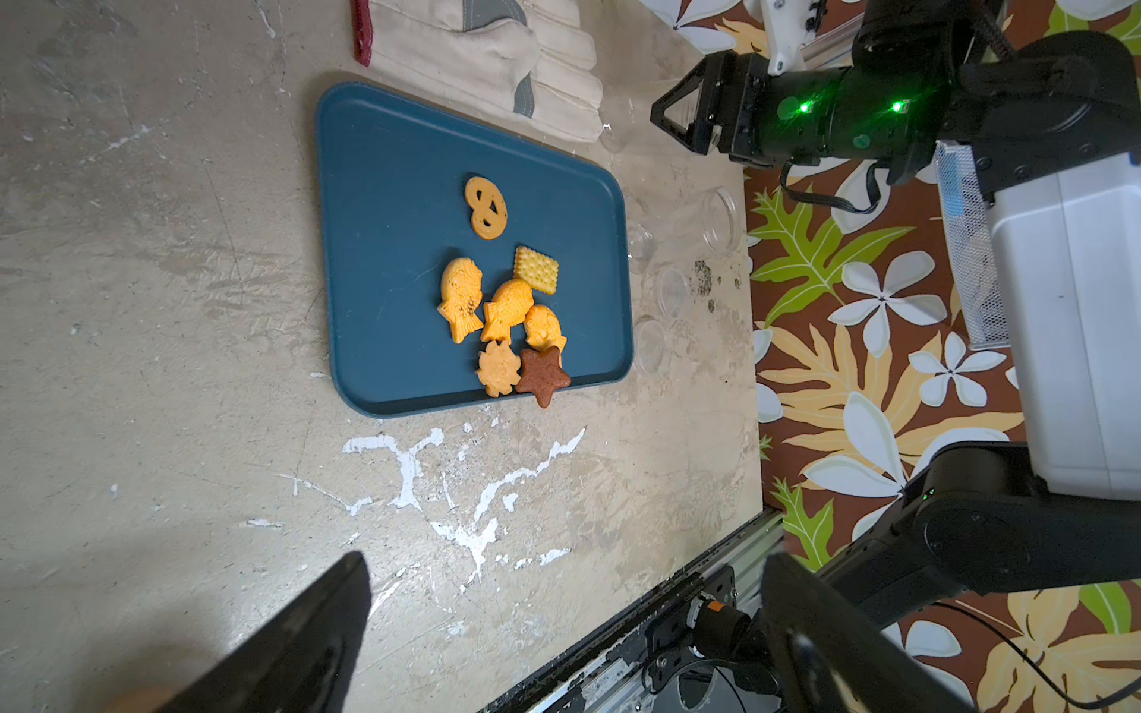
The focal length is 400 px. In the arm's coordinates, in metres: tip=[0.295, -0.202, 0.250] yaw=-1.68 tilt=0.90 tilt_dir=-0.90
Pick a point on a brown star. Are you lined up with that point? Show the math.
Brown star: at (544, 377)
Going straight down, the gripper lands at: (333, 465)
Error right in the image ≈ 0.154 m
Error up in the image ≈ 0.059 m
Image right, in the arm's axes = (cos(yaw), sin(yaw)) = (cos(-1.68), sin(-1.68)) = (-0.109, -0.994)
Image up, in the arm's axes = (-sin(yaw), cos(yaw)) = (0.994, -0.109)
Move = error right · image right + error up · image up = 0.154 · (-0.109, -0.994) + 0.059 · (0.994, -0.109) = (0.042, -0.160) m
Goal = tip + move = (0.295, -0.202) + (0.042, -0.160) = (0.337, -0.362) m
Length of the move = √(0.042² + (-0.160)²) = 0.165 m
Lined up (within 0.02 m)? 0.165 ≥ 0.02, so no
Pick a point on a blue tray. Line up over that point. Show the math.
Blue tray: at (402, 154)
Going straight down, the gripper lands at: (333, 465)
Error right in the image ≈ 0.030 m
Error up in the image ≈ 0.215 m
Image right, in the arm's axes = (cos(yaw), sin(yaw)) = (cos(-1.68), sin(-1.68)) = (-0.109, -0.994)
Image up, in the arm's axes = (-sin(yaw), cos(yaw)) = (0.994, -0.109)
Move = error right · image right + error up · image up = 0.030 · (-0.109, -0.994) + 0.215 · (0.994, -0.109) = (0.210, -0.053) m
Goal = tip + move = (0.295, -0.202) + (0.210, -0.053) = (0.505, -0.255) m
Length of the move = √(0.210² + (-0.053)²) = 0.217 m
Already lined up (within 0.02 m)? 0.217 ≥ 0.02, so no
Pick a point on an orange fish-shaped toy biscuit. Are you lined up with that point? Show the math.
Orange fish-shaped toy biscuit: at (505, 313)
Going straight down, the gripper lands at: (333, 465)
Error right in the image ≈ 0.118 m
Error up in the image ≈ 0.110 m
Image right, in the arm's axes = (cos(yaw), sin(yaw)) = (cos(-1.68), sin(-1.68)) = (-0.109, -0.994)
Image up, in the arm's axes = (-sin(yaw), cos(yaw)) = (0.994, -0.109)
Move = error right · image right + error up · image up = 0.118 · (-0.109, -0.994) + 0.110 · (0.994, -0.109) = (0.096, -0.129) m
Goal = tip + move = (0.295, -0.202) + (0.096, -0.129) = (0.391, -0.331) m
Length of the move = √(0.096² + (-0.129)²) = 0.161 m
Lined up (within 0.02 m)? 0.161 ≥ 0.02, so no
